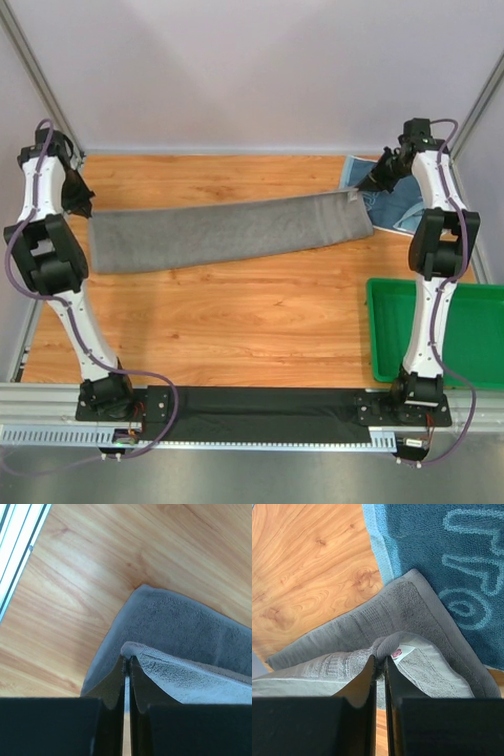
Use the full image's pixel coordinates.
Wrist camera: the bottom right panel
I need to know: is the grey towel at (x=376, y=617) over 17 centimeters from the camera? yes
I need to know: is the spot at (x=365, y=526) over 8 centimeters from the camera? yes
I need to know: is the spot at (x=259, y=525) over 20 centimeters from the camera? yes
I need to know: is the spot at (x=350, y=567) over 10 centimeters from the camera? yes
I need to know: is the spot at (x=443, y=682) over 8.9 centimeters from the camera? yes
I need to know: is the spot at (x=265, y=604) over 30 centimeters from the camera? yes
